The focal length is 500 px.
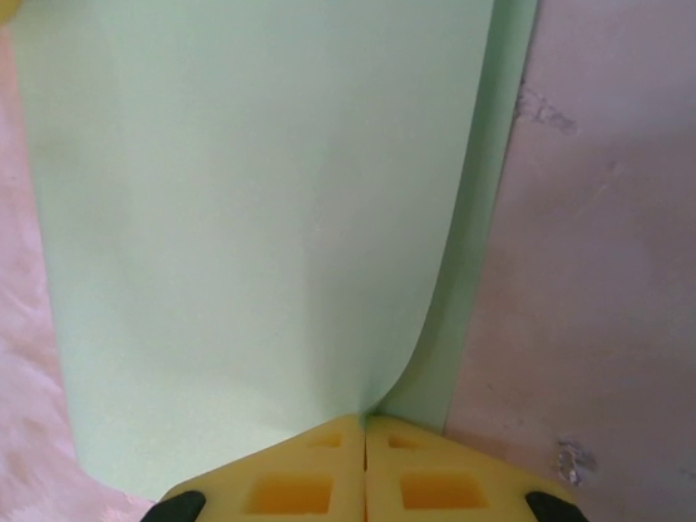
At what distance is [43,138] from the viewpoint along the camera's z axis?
0.101 meters

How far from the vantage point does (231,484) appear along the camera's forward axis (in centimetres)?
6.7

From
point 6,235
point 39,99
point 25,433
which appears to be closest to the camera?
point 39,99

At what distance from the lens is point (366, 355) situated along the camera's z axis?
0.277ft

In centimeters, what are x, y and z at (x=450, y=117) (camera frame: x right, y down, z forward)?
(1.4, -1.9, 6.4)

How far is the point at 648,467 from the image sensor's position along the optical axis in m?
0.070

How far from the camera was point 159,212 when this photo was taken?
9.4 cm

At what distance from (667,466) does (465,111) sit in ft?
0.190

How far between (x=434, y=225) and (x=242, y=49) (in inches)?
1.53

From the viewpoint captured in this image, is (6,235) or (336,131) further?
(6,235)

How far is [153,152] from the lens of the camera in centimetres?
8.9

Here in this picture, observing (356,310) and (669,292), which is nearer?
(669,292)

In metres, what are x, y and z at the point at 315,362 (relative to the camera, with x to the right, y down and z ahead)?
(-0.006, 0.018, 0.090)

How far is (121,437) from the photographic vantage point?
130 mm

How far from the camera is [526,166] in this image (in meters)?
0.063

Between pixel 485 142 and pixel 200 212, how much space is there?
52 mm

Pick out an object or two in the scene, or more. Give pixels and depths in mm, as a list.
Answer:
- paper (242, 197): 84 mm

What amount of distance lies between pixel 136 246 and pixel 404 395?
0.060 metres
